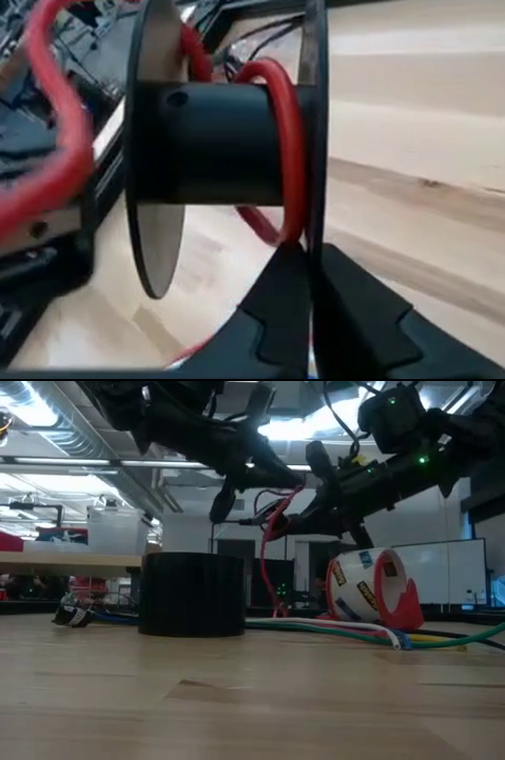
1. Identify the one closer to the camera: the point at <204, 153> or the point at <472, 56>.
point at <204, 153>
2. What's the z-distance of the black spool located at <221, 140> from the camera, in centimeters?
9.9
3. How far off is the point at <406, 59> from whoever took this picture, in centimeters?
33.7
4. At what distance from the camera does the point at <19, 165> appear, in centimeters?
15.6
5. Which is nearer to us in this shot, the point at <449, 249> or the point at <212, 52>?
point at <449, 249>
6. Could you tell me how far apart the point at <406, 59> and the point at <19, 165> really are, in centimeters?
26.5
7. In this picture, how far from the camera is the point at <405, 233>, in centimeters?
26.7
